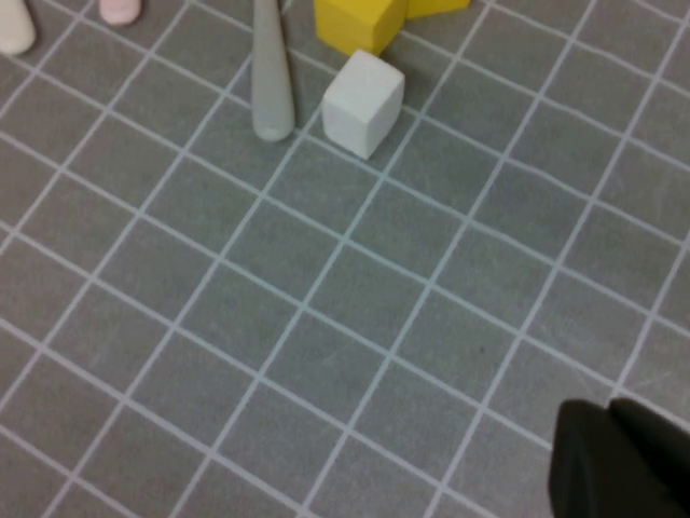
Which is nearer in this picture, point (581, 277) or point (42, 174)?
point (581, 277)

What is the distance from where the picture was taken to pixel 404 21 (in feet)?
1.169

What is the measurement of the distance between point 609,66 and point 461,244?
0.416 feet

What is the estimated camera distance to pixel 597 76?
34.4cm

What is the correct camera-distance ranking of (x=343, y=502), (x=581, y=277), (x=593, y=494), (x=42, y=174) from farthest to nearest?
(x=42, y=174) → (x=581, y=277) → (x=343, y=502) → (x=593, y=494)

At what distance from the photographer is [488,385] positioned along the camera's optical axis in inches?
11.86

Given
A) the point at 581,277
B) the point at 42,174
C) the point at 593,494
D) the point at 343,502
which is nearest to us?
the point at 593,494

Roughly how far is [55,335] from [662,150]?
31.1 cm

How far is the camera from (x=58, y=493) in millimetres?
292

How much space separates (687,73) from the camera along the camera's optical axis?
34.3 cm

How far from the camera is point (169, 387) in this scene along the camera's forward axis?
0.997 ft

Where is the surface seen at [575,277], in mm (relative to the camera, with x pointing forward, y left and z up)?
(314, -111, -2)

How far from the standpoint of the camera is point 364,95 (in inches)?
11.96

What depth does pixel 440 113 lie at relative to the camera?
0.340 metres

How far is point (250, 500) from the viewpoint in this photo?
28.9 cm

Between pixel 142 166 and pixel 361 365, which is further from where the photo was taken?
pixel 142 166

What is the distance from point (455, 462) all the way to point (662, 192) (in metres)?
0.167

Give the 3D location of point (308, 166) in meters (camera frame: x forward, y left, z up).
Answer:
(0.334, 0.017, 0.055)

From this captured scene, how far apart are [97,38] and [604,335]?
30.2cm

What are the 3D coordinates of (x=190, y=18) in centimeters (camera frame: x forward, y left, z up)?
(35.9, 8.3, 13.9)

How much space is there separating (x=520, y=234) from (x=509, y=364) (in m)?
0.064

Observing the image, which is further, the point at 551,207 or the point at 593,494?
the point at 551,207

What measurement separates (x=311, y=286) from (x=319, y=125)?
86mm
